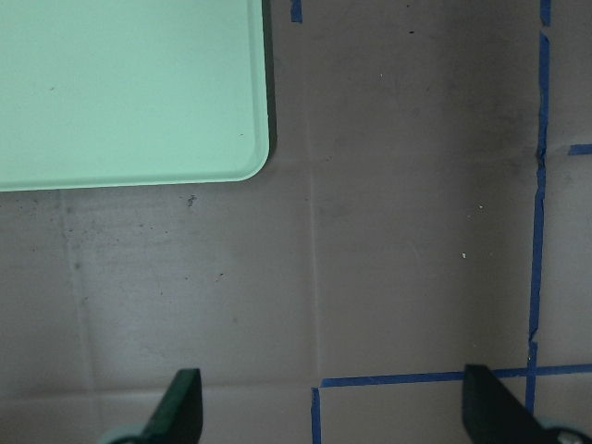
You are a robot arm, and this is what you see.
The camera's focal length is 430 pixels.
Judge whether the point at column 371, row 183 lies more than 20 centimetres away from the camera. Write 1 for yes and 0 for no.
1
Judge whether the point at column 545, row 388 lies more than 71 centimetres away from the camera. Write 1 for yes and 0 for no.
0
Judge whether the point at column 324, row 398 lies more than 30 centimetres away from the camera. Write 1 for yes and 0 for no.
1
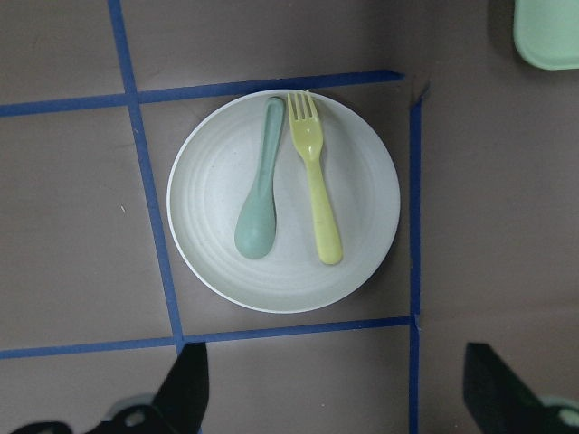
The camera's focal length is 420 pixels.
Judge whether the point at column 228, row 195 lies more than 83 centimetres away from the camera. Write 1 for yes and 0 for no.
0
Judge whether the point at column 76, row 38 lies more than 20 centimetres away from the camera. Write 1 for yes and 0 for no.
1
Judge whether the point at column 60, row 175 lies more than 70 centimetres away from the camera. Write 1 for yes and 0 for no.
0
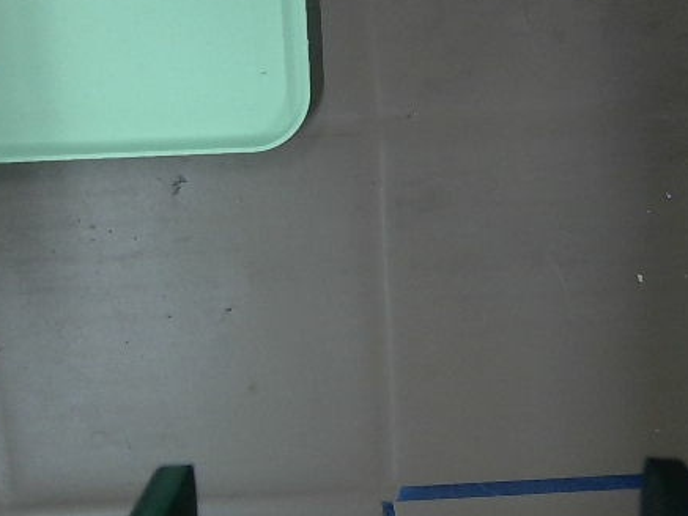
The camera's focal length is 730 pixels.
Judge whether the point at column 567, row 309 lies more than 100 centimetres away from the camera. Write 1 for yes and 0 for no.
0
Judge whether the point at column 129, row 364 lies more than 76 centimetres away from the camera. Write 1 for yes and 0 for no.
0
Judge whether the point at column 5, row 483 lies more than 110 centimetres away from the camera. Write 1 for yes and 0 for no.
0
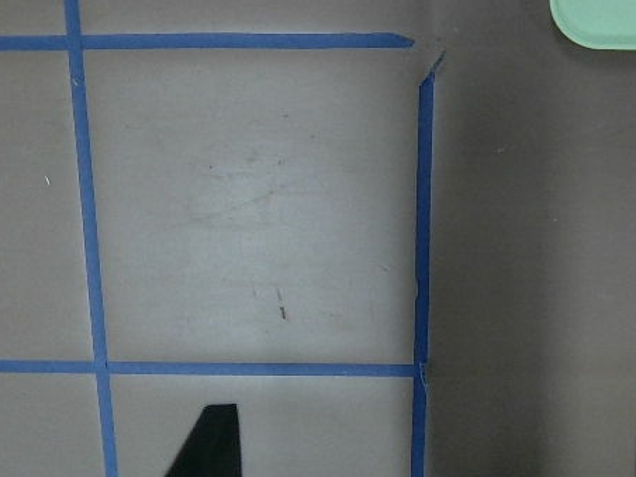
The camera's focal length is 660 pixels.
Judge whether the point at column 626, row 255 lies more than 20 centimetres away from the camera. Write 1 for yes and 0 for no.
1
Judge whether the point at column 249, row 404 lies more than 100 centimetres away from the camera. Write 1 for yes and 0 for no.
0
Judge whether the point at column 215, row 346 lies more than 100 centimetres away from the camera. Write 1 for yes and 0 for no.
0
